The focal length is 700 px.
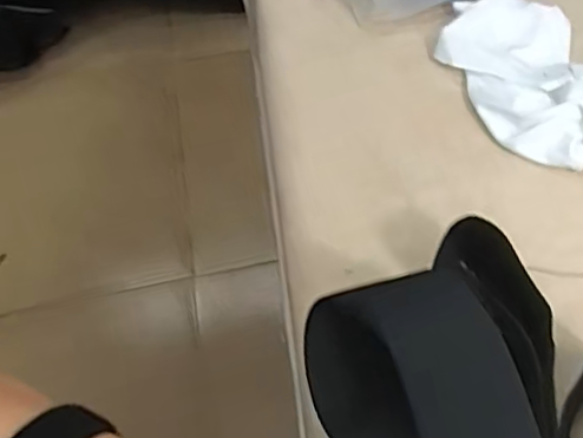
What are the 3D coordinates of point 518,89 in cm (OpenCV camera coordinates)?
(15.2, -8.7, 44.4)

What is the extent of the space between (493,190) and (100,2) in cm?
120.2

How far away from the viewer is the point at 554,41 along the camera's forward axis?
45.9cm

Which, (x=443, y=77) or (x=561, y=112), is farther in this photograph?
(x=443, y=77)

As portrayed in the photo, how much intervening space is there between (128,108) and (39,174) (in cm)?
21.0

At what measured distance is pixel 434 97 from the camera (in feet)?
1.512

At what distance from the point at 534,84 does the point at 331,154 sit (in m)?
0.145

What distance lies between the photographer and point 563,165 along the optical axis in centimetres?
42.3

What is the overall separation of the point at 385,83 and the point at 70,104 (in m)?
1.130

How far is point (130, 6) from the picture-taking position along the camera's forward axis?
1456 mm

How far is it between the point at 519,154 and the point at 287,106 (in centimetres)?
15.9

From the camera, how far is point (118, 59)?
58.20 inches

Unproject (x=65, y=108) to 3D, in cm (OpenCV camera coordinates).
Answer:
(-43.1, -22.3, 148.3)

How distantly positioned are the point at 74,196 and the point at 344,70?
3.630 ft

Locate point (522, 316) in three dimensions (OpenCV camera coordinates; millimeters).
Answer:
(114, 48, 331)

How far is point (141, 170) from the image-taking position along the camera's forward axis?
1.495 m

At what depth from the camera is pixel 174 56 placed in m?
1.484

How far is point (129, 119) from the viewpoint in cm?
149.4

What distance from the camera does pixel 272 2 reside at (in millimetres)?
523
